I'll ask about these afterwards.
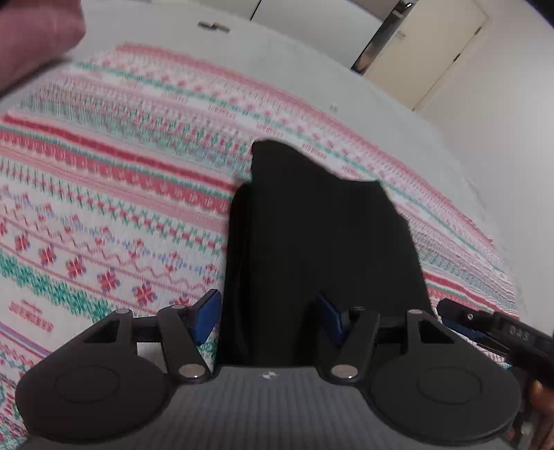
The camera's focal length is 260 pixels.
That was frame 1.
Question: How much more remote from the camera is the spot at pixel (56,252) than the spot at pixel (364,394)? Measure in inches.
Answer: 3.5 inches

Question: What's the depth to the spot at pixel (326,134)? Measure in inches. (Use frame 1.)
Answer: 17.2 inches

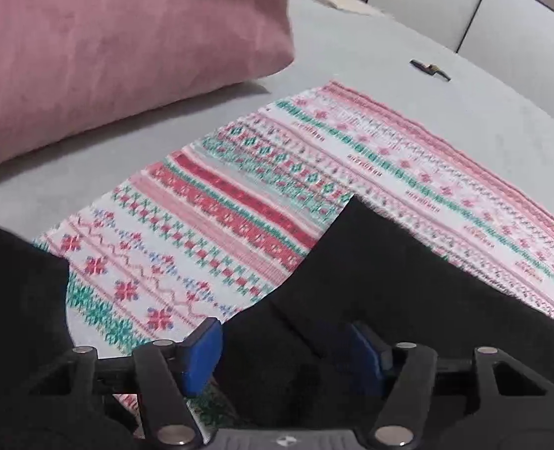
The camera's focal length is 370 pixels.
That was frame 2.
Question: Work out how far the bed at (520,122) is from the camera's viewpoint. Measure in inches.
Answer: 29.7 inches

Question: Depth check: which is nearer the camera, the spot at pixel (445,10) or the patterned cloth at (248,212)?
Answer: the patterned cloth at (248,212)

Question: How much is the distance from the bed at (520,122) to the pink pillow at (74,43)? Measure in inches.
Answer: 37.7 inches

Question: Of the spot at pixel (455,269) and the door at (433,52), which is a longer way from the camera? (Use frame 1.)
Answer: the door at (433,52)

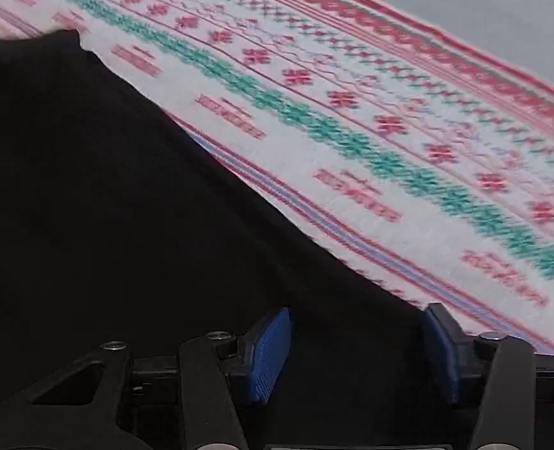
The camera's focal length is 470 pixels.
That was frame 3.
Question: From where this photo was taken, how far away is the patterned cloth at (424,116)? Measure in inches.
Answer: 8.6 inches

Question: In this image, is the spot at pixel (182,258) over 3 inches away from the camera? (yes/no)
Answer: yes

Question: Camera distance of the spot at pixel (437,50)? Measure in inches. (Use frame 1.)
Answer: 65.1 inches

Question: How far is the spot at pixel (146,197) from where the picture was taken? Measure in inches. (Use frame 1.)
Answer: 8.0 inches

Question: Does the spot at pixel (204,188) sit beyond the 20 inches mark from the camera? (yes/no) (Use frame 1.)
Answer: no

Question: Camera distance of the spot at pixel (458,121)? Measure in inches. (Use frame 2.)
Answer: 22.4 inches

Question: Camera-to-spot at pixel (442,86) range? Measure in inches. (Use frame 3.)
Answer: 9.3 inches

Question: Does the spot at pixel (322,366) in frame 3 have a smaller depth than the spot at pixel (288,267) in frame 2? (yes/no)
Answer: yes

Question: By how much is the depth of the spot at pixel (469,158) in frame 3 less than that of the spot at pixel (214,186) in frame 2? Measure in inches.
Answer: 3.5 inches

